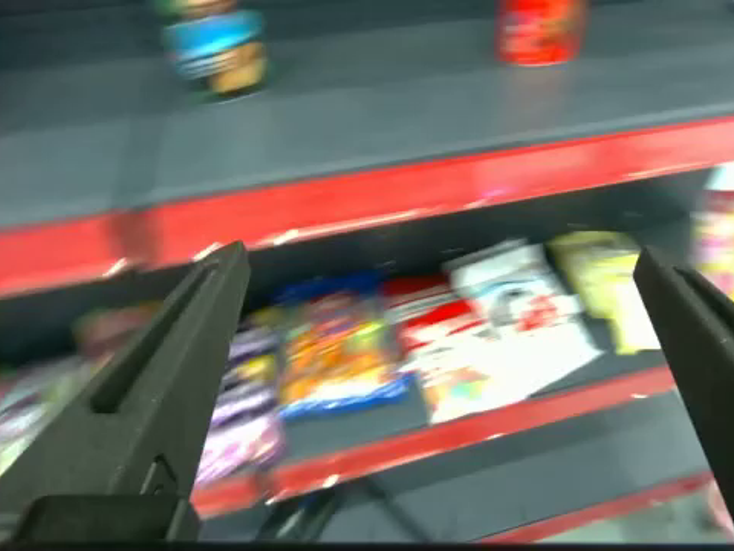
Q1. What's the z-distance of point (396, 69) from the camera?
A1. 51.0 centimeters

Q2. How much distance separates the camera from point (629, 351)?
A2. 71.4 centimeters

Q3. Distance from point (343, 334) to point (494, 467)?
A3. 50.2 centimeters

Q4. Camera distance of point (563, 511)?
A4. 94.0 centimeters

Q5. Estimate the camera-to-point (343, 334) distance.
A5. 74.5 centimeters

